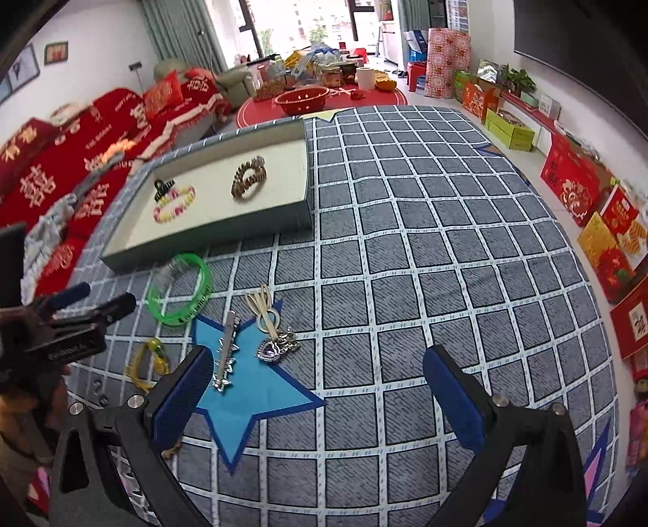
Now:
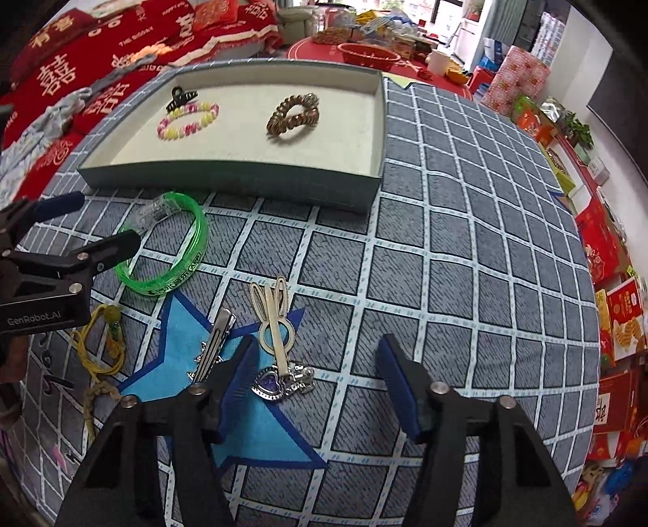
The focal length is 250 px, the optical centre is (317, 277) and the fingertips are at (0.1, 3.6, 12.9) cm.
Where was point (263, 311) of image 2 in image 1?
[257, 308]
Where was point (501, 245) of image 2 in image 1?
[427, 208]
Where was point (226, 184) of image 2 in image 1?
[214, 239]
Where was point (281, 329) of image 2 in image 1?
[270, 315]
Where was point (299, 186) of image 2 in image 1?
[262, 224]
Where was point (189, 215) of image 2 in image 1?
[196, 267]
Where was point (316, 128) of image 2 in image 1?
[266, 182]
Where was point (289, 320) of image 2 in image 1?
[274, 308]
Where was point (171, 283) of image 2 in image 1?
[193, 312]
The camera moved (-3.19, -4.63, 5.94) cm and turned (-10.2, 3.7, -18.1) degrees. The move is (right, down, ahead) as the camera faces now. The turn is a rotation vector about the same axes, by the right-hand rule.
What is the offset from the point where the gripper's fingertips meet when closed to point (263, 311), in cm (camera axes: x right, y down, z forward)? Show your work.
Match in image 1: (257, 308)
Lens distortion: small
Corrected for the turn = (257, 308) rotated by (10.2, -3.7, 18.1) degrees = (240, 241)
Shift in y = 241 − 311 = -70 px
Pixels from centre = 241 − 277 = -36 px
Depth = (focal length × move down − pixels from centre × move ahead) ÷ shift = (250 × (-4.63) − (-36) × 5.94) ÷ (-70) = (-1157.5 − (-213.84)) ÷ (-70) = -943.66 ÷ (-70) = 13.5 cm
Right of the camera = (x − centre x) × depth ÷ focal length = (263 − 317) × 13.5 ÷ 250 = -2.9 cm
Down from the camera = (y − centre y) × depth ÷ focal length = (311 − 277) × 13.5 ÷ 250 = 1.8 cm
Offset = (right, down, depth) − fingertips = (-2.9, 1.8, 13.5) − (0.1, 3.6, 12.9) = (-3.0, -1.8, 0.6) cm
Is that point where the fingertips would close? maybe
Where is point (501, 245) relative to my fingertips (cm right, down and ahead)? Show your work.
Match in image 1: (427, 208)
Lens distortion: too large to triangulate
Depth ≈ 16.1 cm
Right of the camera ≈ 15.0 cm
Down from the camera ≈ -2.6 cm
Offset = (right, down, depth) − fingertips = (15.0, -2.6, 16.1) − (0.1, 3.6, 12.9) = (14.9, -6.2, 3.2) cm
Is that point where the fingertips would close? no
